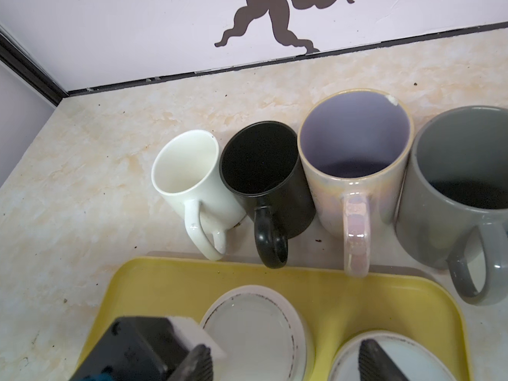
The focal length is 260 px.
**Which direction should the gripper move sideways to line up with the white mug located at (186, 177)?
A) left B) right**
A

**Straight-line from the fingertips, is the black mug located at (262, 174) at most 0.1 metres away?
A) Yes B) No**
B

